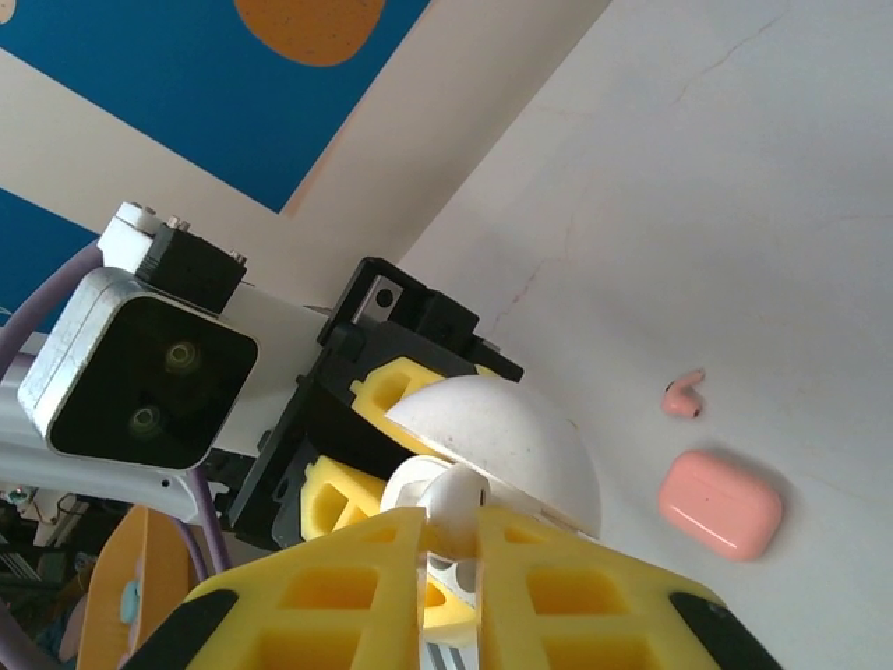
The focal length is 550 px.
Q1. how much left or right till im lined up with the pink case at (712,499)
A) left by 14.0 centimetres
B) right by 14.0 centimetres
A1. B

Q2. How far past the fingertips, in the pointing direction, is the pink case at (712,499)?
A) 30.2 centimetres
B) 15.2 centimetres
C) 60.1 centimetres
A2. B

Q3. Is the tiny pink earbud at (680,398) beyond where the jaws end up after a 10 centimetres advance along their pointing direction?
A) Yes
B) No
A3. A

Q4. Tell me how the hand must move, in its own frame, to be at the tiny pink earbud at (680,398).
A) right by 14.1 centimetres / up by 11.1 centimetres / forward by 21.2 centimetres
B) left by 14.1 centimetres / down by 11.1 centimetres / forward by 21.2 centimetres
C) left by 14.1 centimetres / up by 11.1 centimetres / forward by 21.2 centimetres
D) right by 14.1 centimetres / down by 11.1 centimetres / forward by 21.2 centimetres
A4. D

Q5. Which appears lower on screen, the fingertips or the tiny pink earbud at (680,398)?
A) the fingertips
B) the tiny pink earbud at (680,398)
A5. A

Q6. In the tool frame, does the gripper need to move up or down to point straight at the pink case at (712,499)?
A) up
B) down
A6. B

